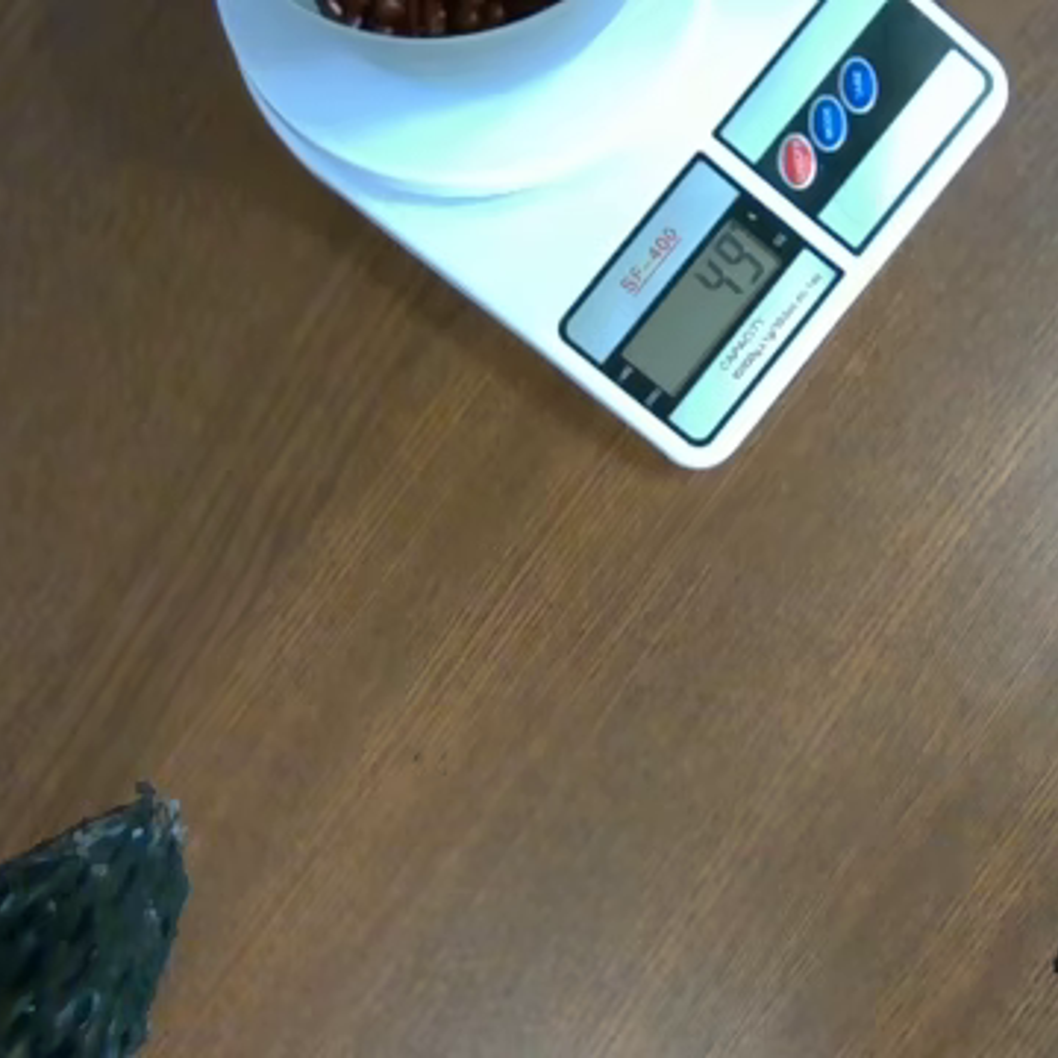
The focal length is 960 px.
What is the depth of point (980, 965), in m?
0.286
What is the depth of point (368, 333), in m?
0.302
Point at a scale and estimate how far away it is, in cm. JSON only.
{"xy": [656, 166], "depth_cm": 27.7}
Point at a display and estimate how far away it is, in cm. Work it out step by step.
Pixel: (730, 274)
Opposite edges: (648, 375), (756, 240)
Size in the image = sqrt((756 - 648)^2 + (375 - 240)^2) = 173 px
Physical size ≈ 5.1 cm
Depth = focal length * physical size / size in the image = 960 * 5.1 / 173 = 28.3 cm
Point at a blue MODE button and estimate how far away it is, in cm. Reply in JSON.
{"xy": [859, 86], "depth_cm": 28.0}
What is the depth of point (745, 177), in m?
0.279
